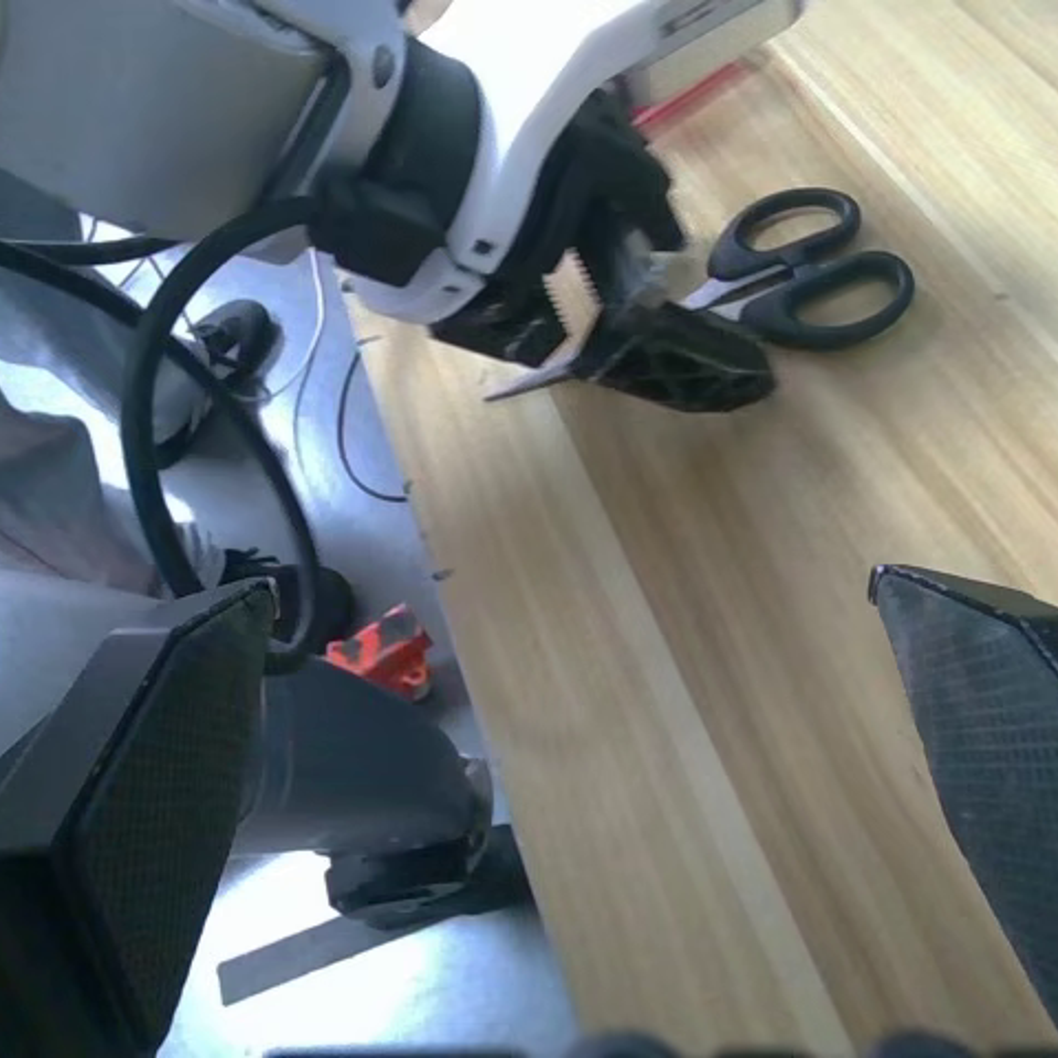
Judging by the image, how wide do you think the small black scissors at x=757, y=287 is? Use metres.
0.063 m.
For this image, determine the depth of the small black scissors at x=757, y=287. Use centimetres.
27.4 cm.
